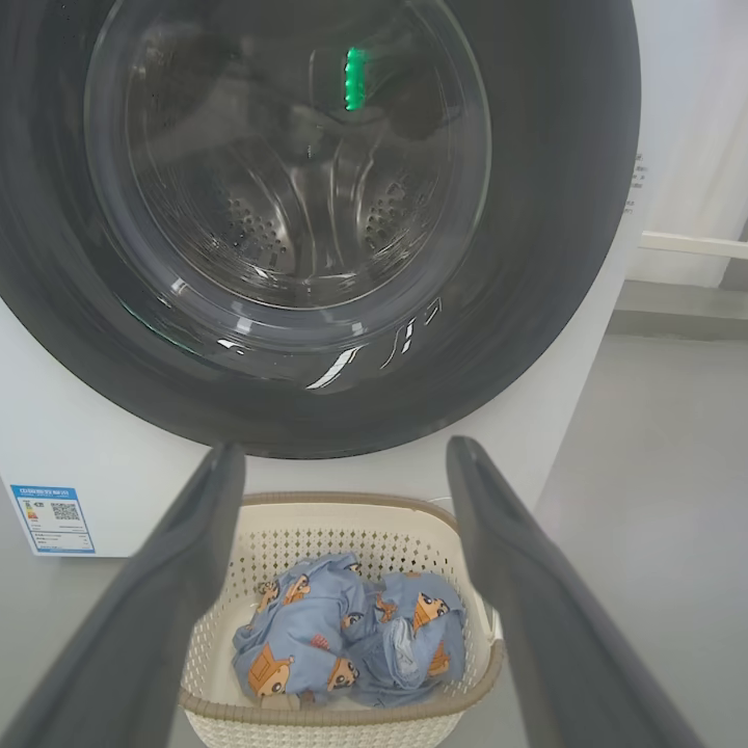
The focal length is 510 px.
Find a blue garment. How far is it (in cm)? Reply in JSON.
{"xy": [408, 656], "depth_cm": 45.8}
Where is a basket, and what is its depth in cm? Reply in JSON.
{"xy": [298, 526], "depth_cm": 57.9}
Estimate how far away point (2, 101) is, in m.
0.329
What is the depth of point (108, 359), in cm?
42.9
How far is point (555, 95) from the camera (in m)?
0.336
